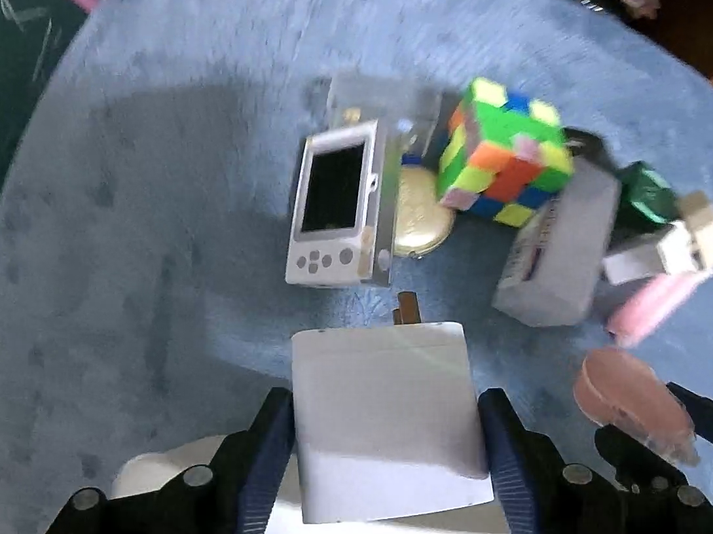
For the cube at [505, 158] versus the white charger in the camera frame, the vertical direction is up.
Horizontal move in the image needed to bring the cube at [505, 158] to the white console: left.
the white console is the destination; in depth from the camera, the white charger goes farther
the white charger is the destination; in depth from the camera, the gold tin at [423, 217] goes closer
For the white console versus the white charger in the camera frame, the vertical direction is up.
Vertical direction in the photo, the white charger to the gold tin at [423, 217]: up.
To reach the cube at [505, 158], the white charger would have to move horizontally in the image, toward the right.
